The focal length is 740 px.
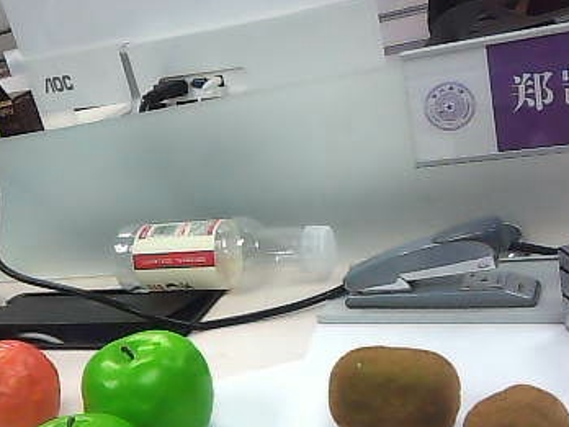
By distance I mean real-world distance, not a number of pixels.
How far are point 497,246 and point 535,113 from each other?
4.15 inches

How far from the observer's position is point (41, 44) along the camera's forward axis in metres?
0.969

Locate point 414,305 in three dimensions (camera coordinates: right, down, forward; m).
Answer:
(0.095, 0.067, 0.554)

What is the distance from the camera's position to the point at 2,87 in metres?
1.083

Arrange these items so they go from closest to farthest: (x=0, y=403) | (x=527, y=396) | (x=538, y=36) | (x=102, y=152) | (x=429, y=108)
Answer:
(x=527, y=396) → (x=0, y=403) → (x=538, y=36) → (x=429, y=108) → (x=102, y=152)

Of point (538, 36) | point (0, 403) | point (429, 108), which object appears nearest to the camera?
point (0, 403)

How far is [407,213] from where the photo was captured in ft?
2.066

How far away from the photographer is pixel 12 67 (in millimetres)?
1125

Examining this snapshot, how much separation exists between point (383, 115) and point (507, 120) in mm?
91

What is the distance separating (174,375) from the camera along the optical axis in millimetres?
426

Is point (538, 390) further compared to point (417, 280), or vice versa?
point (417, 280)

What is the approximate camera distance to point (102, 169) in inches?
28.35

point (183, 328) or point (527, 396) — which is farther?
point (183, 328)

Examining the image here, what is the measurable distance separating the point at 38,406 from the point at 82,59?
0.568 m

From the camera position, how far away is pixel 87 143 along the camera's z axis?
2.339 feet

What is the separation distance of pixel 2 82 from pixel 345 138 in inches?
27.10

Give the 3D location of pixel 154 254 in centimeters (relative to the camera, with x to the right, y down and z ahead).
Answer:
(-11.6, 3.6, 65.9)

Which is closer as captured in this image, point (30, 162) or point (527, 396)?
point (527, 396)

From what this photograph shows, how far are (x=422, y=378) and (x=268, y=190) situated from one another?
0.306m

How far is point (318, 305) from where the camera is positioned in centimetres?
60.2

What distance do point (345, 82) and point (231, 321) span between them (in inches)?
8.31

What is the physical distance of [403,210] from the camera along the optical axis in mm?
630

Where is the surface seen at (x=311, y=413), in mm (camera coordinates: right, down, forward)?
(17, 126, 465)
